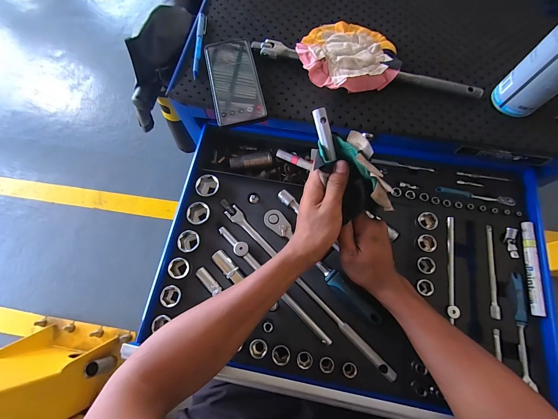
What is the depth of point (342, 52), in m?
0.409
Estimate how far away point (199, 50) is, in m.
0.433
